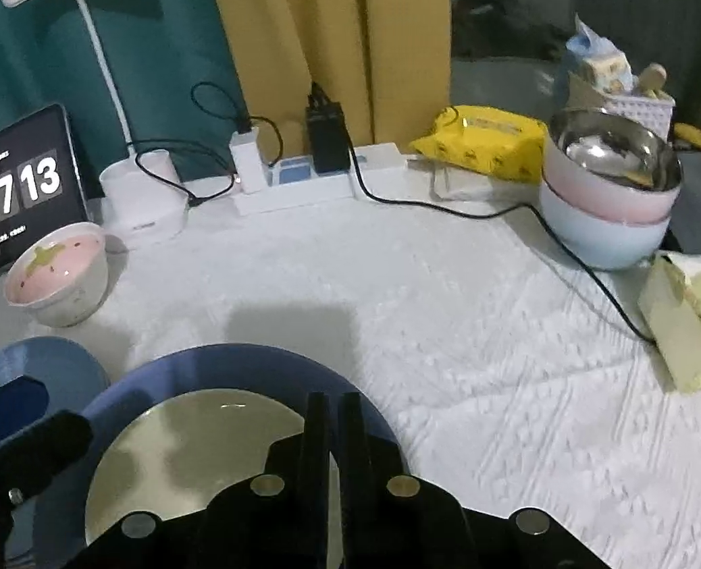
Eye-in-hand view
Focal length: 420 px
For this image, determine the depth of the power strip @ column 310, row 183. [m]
0.423 meters

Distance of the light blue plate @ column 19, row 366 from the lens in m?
0.268 meters

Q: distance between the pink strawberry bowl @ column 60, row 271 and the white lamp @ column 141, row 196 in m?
0.125 meters

